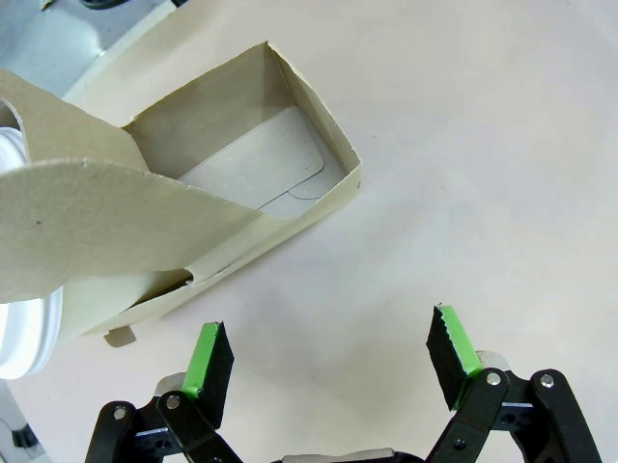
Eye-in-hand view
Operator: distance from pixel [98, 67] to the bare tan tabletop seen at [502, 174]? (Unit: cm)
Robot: 184.0 cm
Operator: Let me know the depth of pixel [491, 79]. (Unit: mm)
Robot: 230 mm
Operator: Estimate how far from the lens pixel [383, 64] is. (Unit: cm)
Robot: 24.3 cm
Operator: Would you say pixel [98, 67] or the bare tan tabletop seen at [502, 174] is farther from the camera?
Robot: pixel [98, 67]
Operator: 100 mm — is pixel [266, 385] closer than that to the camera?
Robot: no
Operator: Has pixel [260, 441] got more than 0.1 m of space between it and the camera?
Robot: yes
